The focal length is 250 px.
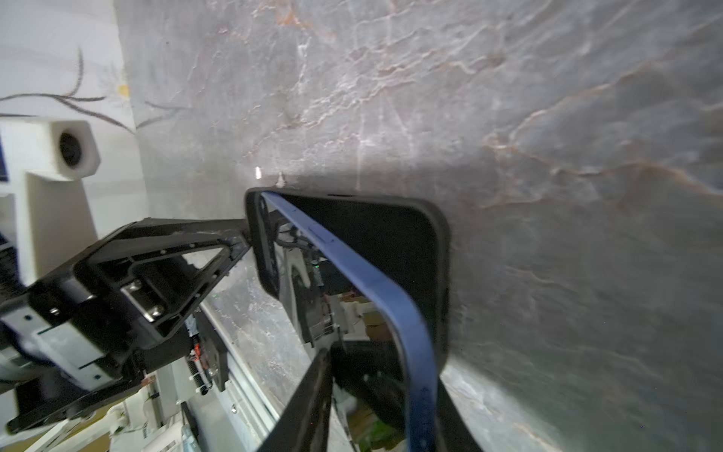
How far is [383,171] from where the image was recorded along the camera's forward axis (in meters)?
0.112

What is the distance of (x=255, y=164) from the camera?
18.8cm

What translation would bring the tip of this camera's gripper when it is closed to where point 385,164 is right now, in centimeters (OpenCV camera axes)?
(0.7, -7.1, 1.6)

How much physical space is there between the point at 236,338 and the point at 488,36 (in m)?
0.333

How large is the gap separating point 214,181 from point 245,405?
0.808 feet

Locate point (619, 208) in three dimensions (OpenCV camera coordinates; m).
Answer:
(0.063, -0.002, 0.065)

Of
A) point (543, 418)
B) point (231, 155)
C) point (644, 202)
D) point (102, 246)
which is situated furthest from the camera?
point (231, 155)

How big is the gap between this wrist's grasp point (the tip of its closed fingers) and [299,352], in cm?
12.1

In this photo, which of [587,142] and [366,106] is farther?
[366,106]

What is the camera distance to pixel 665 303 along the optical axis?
0.063m

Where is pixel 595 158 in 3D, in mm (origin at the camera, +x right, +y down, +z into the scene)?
(58, -14, 67)

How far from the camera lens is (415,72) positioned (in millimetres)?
95

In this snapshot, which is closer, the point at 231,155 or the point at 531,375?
the point at 531,375

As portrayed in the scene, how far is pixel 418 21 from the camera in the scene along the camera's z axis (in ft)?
0.297

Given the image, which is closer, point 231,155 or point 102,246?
point 102,246

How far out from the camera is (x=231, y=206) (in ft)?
0.755

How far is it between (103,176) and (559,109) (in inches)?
27.50

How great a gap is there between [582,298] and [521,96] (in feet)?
0.188

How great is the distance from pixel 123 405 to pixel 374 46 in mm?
1462

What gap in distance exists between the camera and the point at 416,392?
62mm

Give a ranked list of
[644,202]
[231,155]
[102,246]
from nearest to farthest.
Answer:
[644,202] → [102,246] → [231,155]

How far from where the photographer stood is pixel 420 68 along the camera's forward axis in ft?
0.305

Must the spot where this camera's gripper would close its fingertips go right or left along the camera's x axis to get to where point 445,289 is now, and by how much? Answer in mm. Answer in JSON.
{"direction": "right", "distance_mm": 30}

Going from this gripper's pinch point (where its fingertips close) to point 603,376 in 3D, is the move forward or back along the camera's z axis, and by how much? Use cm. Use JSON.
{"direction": "back", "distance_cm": 2.1}

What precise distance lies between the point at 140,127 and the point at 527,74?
57.9 centimetres

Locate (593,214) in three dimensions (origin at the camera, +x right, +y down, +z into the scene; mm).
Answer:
(60, 0, 69)

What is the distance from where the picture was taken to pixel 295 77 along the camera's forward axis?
141 millimetres
